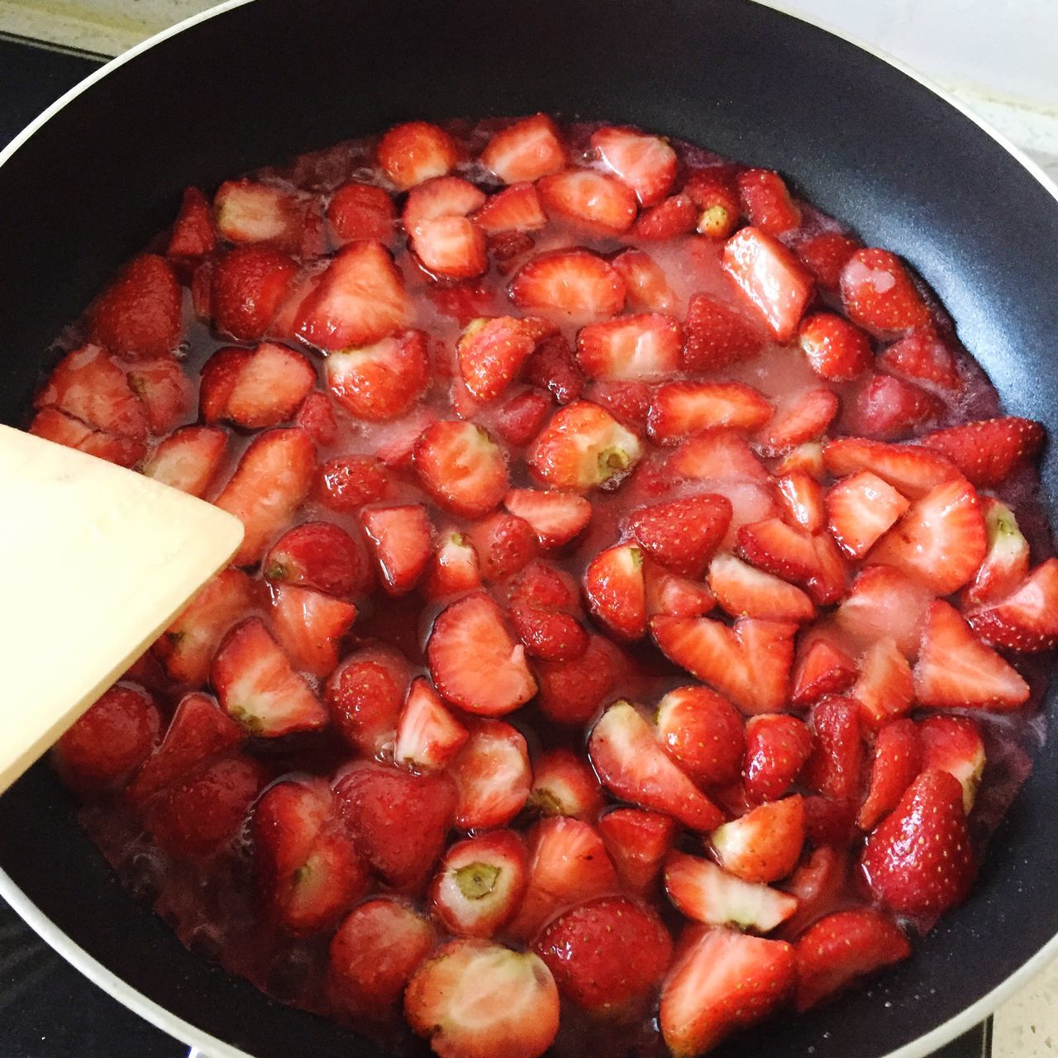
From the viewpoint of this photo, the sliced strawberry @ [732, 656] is 409 mm away.
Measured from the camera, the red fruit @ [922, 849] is 379 mm away.
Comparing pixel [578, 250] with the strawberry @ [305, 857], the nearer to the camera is the strawberry @ [305, 857].
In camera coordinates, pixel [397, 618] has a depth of 412 mm.
